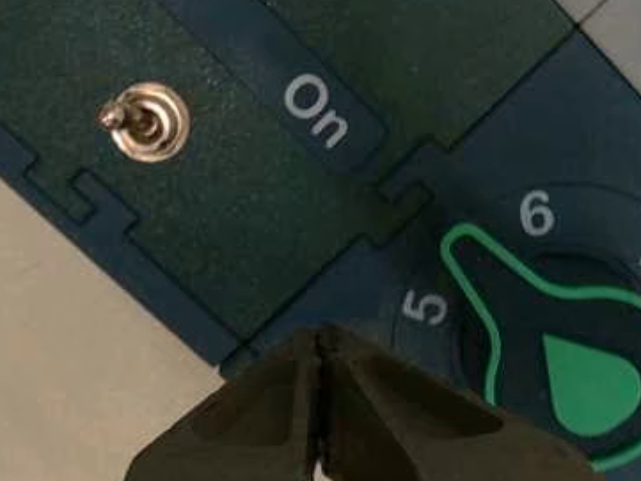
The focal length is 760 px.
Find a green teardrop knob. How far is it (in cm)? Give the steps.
Location: (576, 364)
Edges: (548, 380), (638, 407)
Size in pixels = √((638 - 548)² + (407 - 380)²) = 94 px
Physical size ≈ 2.0 cm
Depth = focal length · physical size / size in pixels = 760 · 2.0 / 94 = 16.2 cm
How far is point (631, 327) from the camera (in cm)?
15.0
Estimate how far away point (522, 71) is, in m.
0.157
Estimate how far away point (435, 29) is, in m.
0.155
